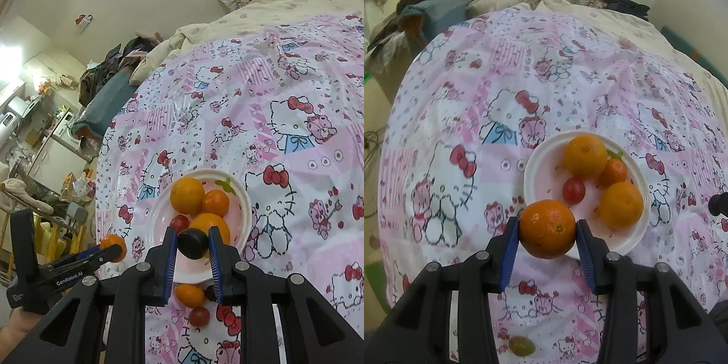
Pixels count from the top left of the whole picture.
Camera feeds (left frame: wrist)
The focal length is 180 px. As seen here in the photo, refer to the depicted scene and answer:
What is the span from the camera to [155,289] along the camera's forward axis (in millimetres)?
66

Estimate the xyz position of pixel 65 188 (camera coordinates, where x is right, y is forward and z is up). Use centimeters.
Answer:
(-140.7, 186.3, -6.3)

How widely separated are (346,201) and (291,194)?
0.267ft

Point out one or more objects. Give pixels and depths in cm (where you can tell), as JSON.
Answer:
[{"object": "dark round fruit", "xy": [193, 244], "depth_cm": 11.5}, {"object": "cream quilt", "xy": [302, 11]}]

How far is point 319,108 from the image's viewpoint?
0.23 metres

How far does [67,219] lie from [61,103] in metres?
1.92

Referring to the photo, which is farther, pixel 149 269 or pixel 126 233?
pixel 126 233

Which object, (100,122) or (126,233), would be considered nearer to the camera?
(126,233)

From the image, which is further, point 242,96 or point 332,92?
point 242,96

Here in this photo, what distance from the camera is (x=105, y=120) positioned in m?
0.57

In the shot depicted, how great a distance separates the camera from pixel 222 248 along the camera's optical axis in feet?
0.31

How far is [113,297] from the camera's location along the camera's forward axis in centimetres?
6.2

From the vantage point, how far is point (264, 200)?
242 millimetres

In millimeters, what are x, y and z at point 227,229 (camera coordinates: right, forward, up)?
(62, 239, -65)

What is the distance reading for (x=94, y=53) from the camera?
119.0cm

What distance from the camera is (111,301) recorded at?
0.202ft

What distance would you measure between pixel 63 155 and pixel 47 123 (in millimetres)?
752

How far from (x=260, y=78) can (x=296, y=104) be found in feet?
0.46
